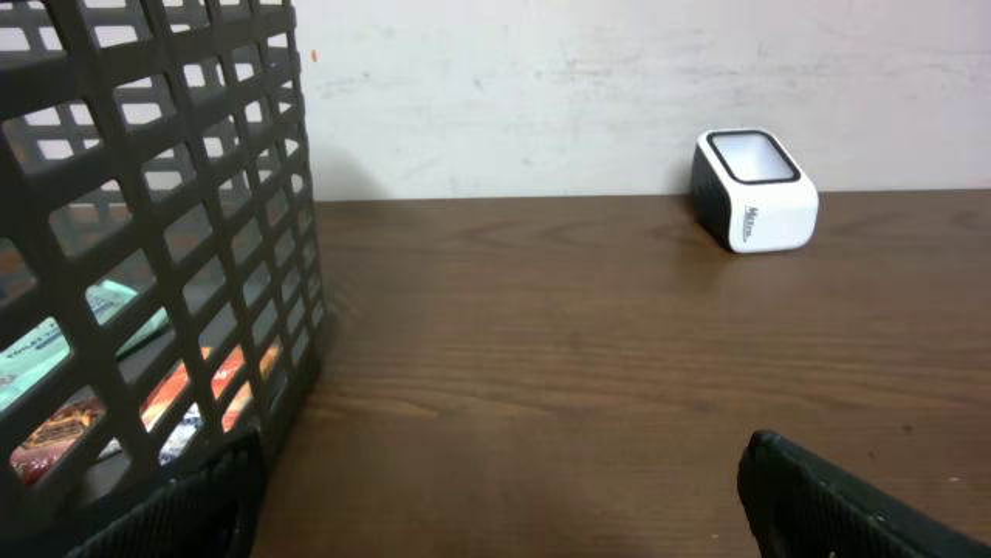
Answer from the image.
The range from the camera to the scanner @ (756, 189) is 46.4 centimeters.
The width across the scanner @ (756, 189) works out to 12.1 centimeters.
